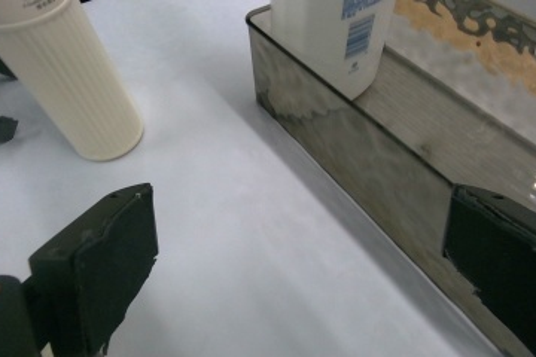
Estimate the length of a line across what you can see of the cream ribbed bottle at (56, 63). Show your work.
Real span: about 5.3 cm
Opposite edges: (27, 88), (95, 32)
Span in the image = sqrt((95 - 27)^2 + (88 - 32)^2) = 88 px
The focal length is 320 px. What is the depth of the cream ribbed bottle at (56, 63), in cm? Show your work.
Distance from the camera = focal length * real span / span in the image = 320 * 5.3 / 88 = 19.3 cm
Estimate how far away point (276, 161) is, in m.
0.25
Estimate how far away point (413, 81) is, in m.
0.29
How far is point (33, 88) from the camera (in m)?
0.20
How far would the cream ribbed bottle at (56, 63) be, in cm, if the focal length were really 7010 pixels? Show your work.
Distance from the camera = focal length * real span / span in the image = 7010 * 5.3 / 88 = 422.2 cm
